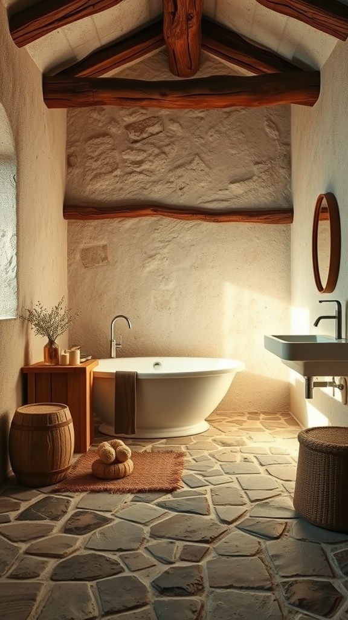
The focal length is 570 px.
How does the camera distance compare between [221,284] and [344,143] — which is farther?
[221,284]

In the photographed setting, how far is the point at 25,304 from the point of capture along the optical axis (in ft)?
12.4

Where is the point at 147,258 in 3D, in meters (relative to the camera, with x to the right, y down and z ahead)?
(-0.25, -0.47, 5.20)

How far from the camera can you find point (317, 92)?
13.4 ft

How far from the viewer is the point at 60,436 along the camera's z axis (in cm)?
324

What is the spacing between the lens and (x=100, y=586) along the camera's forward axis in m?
2.09

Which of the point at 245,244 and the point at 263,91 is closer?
the point at 263,91

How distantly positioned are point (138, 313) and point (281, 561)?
3.17 metres

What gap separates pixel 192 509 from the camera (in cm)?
287

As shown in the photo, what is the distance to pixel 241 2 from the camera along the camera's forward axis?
4258 mm

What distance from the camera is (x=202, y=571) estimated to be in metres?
2.20

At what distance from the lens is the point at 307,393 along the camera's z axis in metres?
3.28

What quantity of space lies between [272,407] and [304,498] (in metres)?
2.55

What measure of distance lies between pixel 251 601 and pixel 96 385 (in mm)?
2451

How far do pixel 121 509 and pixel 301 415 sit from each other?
226 cm

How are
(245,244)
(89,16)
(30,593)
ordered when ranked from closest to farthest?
(30,593) < (89,16) < (245,244)

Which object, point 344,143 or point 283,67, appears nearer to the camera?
point 344,143

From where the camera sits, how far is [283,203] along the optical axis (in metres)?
5.19

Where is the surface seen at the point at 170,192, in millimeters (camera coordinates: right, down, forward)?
(-36, -1067, 5203)

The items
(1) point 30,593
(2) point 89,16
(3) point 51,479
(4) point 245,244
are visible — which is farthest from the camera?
(4) point 245,244

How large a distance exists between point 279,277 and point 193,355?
1.07 metres

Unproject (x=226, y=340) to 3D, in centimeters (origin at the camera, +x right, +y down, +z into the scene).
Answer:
(48, 28, 521)

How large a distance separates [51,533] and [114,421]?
169cm
